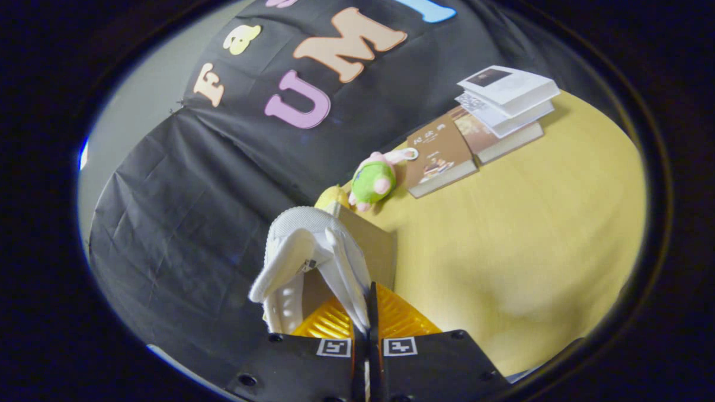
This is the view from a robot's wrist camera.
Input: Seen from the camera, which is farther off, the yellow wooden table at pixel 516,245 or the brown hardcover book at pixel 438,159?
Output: The brown hardcover book, I'd say.
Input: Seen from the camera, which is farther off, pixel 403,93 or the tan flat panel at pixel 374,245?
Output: Pixel 403,93, I'd say.
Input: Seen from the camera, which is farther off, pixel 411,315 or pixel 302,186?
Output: Pixel 302,186, I'd say.
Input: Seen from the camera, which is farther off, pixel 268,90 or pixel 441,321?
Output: Pixel 268,90, I'd say.
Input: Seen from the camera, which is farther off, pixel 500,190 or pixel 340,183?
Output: Pixel 340,183, I'd say.
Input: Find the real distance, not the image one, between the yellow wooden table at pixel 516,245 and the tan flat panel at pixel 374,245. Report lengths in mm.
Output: I get 247 millimeters.
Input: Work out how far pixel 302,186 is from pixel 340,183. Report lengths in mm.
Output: approx 260 millimeters
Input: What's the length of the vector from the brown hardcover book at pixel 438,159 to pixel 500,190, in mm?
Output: ~167 millimeters
